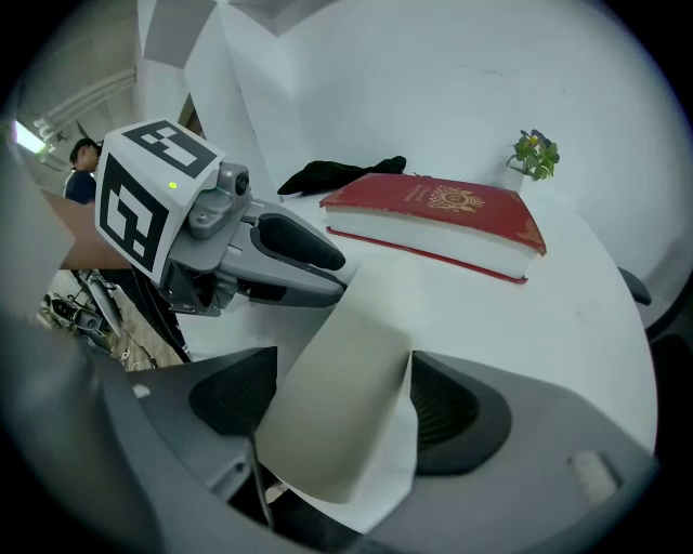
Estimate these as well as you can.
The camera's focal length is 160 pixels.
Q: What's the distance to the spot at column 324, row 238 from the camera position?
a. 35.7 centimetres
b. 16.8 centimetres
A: b
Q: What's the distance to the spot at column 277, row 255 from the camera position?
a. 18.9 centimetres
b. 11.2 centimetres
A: b
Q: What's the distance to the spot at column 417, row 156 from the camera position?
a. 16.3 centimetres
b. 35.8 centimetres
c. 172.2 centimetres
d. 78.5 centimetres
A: b
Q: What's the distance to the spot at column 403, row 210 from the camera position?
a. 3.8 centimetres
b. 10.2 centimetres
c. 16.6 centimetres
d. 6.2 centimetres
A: c
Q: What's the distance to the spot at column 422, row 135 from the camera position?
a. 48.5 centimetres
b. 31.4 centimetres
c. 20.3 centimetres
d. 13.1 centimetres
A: b
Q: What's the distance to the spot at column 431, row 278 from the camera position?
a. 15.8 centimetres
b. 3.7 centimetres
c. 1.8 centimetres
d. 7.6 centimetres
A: a
